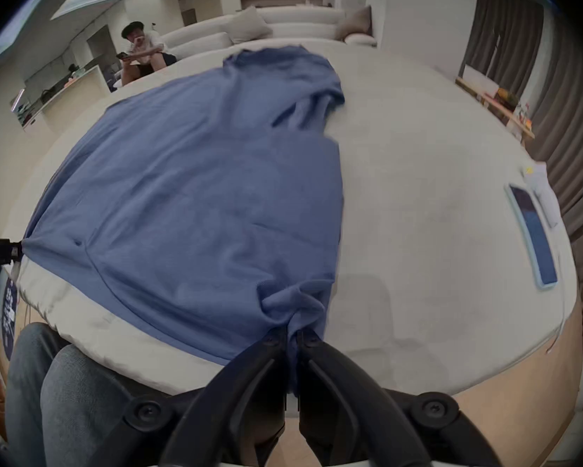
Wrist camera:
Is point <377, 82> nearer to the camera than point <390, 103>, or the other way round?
Point <390, 103>.

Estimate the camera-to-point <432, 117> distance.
217 millimetres.

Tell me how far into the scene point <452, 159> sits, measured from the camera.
178 millimetres.

